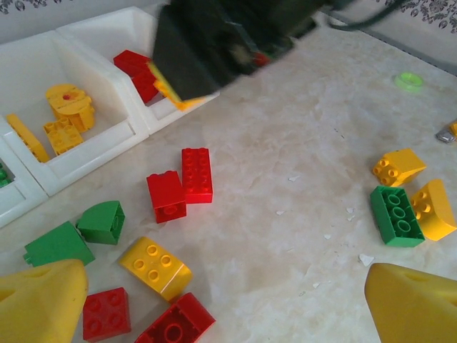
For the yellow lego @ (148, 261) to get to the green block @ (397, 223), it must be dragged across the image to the right.
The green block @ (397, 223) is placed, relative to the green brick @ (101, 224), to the right in this shot.
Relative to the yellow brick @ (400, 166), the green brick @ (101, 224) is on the left in the image.
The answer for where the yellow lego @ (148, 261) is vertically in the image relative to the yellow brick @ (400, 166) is down.
